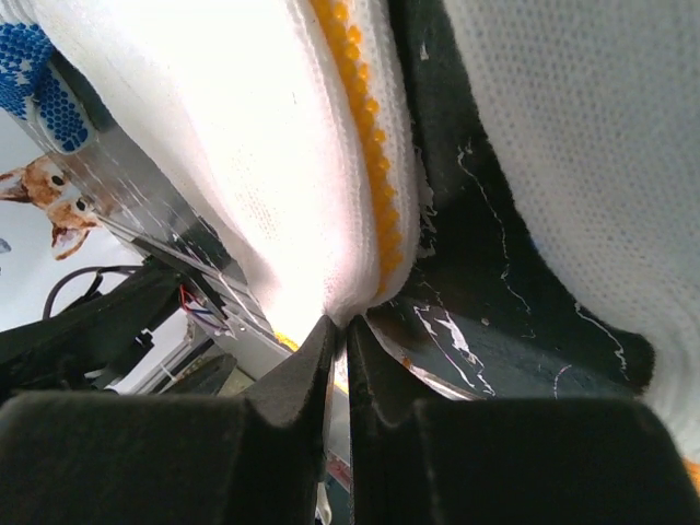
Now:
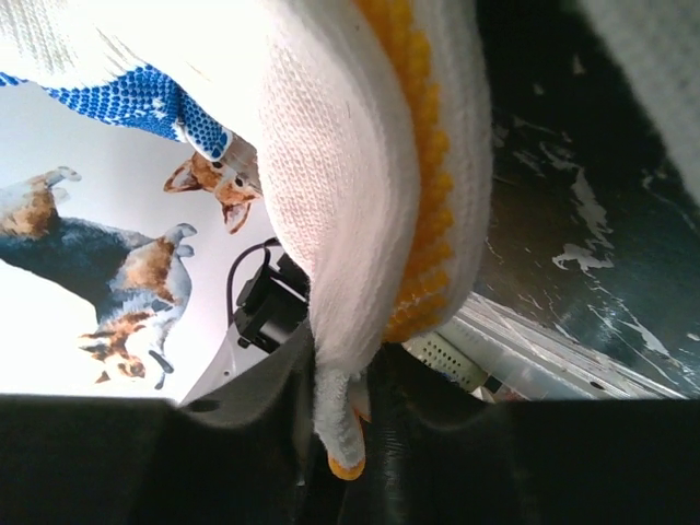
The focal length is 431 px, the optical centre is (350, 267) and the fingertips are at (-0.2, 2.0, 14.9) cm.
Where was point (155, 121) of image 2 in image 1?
[10, 86]
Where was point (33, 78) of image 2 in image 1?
out of view
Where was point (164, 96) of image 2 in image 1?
[36, 61]
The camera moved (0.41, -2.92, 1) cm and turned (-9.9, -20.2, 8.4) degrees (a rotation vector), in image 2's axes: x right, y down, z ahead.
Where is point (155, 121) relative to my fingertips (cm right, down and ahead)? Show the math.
In image 1: (10, 86)
Lens distortion: small
Without the rotation = (10, 86) rotated by (9.9, 20.2, -8.4) degrees = (171, 73)
Disparity in y = 73 - 121 = -48 px
Pixels from centre = 73 - 267 = -194 px
Depth = (focal length * move down - pixels from centre * move ahead) / disparity = (431 * (-2.92) - (-194) * 1) / (-48) = (-1258.52 - (-194)) / (-48) = -1064.52 / (-48) = 22.2 cm
Right of the camera = (x - centre x) * depth / focal length = (155 - 350) * 22.2 / 431 = -10.0 cm
Down from the camera = (y - centre y) * depth / focal length = (121 - 267) * 22.2 / 431 = -7.5 cm
Offset = (right, down, depth) - fingertips = (-10.0, -7.5, 22.2) - (-0.2, 2.0, 14.9) = (-9.8, -9.5, 7.3) cm
Is that point where the fingertips would close? no
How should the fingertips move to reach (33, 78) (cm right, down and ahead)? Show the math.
In image 1: out of view, so can't triangulate
Depth: about 15.8 cm
Right of the camera: about -11.8 cm
Down from the camera: about -7.0 cm
Offset = (right, down, depth) - fingertips = (-11.8, -7.0, 15.8) - (-0.2, 2.0, 14.9) = (-11.6, -9.0, 0.9) cm
Is that point where the fingertips would close? no
